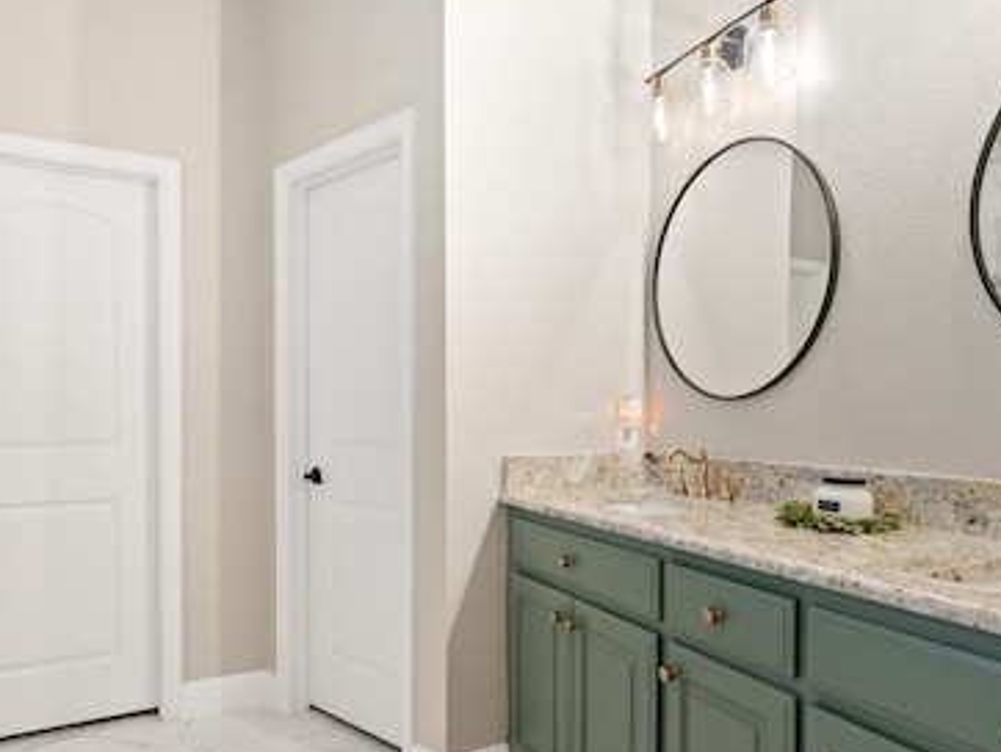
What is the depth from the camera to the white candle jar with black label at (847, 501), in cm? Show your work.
Edge pixels: (812, 498), (874, 498)
True span parallel to the image plane ≈ 14.6 cm
Span in pixels = 874 - 812 = 62 px
Focal length ≈ 790 px
Distance from the camera = focal length * true span / span in pixels = 790 * 14.6 / 62 = 186.0 cm
